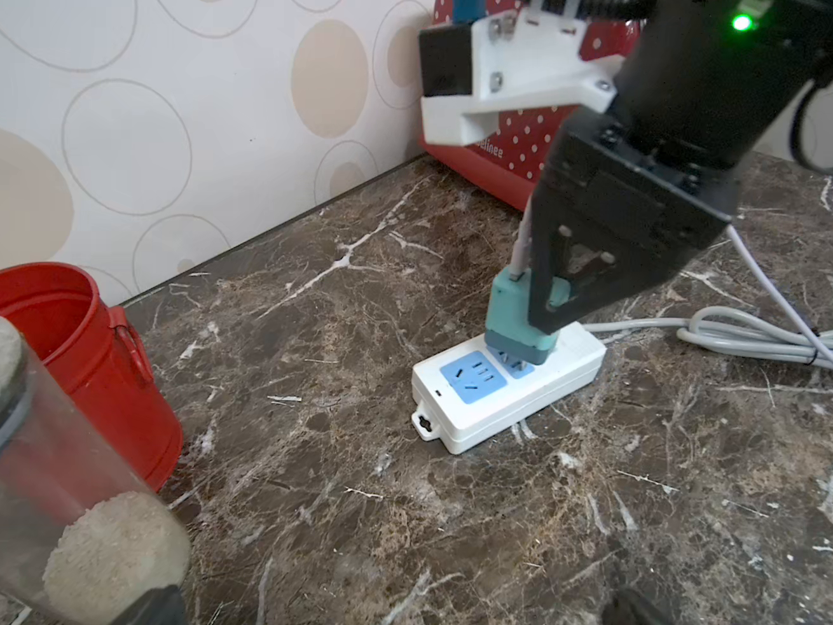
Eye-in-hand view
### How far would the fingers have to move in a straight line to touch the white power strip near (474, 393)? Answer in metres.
Roughly 0.181 m.

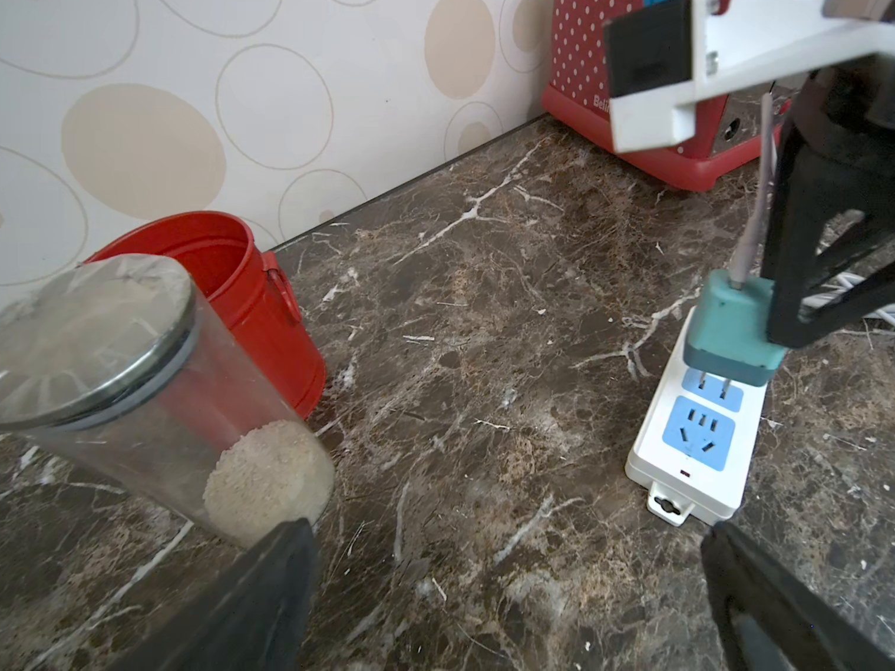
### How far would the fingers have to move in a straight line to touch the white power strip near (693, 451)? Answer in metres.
Roughly 0.168 m.

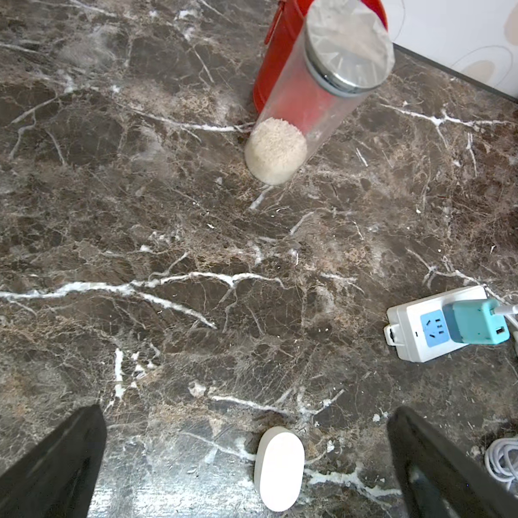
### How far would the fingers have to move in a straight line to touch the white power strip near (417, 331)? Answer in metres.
Roughly 0.295 m.

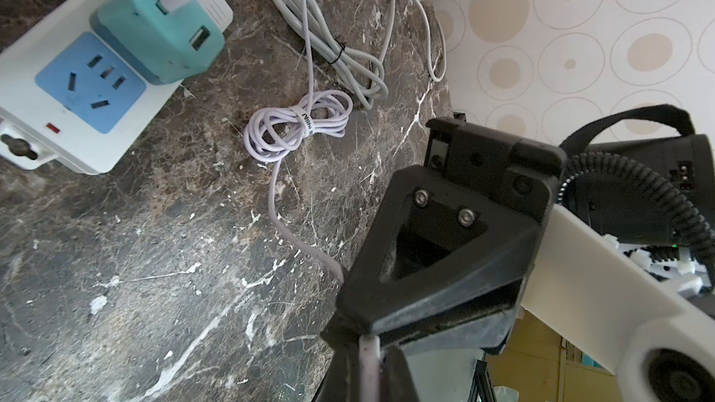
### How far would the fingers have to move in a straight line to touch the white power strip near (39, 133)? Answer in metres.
Roughly 0.166 m.

